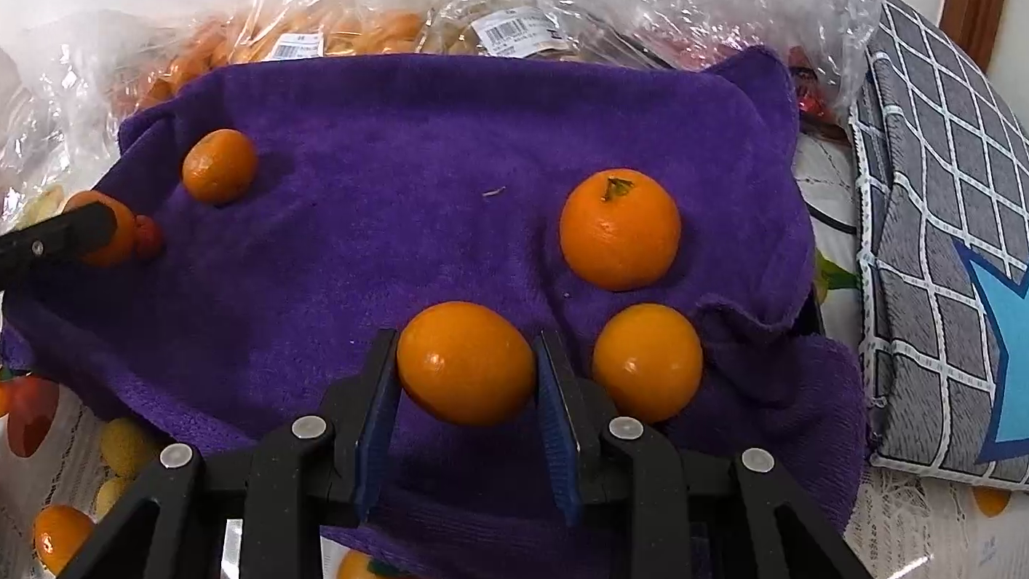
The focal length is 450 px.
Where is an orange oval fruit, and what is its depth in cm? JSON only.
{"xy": [618, 221], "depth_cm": 13.7}
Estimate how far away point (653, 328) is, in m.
0.112
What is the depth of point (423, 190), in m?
0.202
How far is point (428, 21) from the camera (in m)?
0.276
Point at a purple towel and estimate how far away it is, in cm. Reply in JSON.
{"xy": [415, 182], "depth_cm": 20.7}
